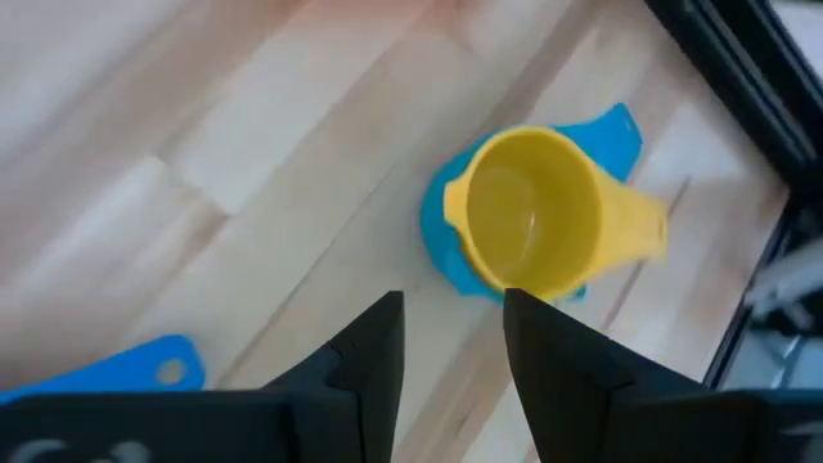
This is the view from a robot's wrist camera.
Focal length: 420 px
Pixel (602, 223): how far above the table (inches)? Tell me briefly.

Pixel (602, 223) is 2.4 inches above the table.

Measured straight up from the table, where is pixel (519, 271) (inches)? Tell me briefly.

Relative to the table, the height of pixel (519, 271) is 0.7 inches.

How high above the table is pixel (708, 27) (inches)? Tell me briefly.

Measured up from the table, pixel (708, 27) is at 0.8 inches.

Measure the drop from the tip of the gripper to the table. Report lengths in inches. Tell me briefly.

The tool tip's height over the table is 4.5 inches.

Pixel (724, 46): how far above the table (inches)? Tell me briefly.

Relative to the table, the height of pixel (724, 46) is 0.8 inches.

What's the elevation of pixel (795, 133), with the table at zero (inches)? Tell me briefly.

Pixel (795, 133) is 0.9 inches above the table.

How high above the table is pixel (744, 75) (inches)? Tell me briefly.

Measured up from the table, pixel (744, 75) is at 0.8 inches.

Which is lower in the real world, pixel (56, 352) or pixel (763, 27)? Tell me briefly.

The one that's lower is pixel (56, 352).

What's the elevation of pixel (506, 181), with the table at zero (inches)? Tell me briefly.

Relative to the table, the height of pixel (506, 181) is 0.6 inches.

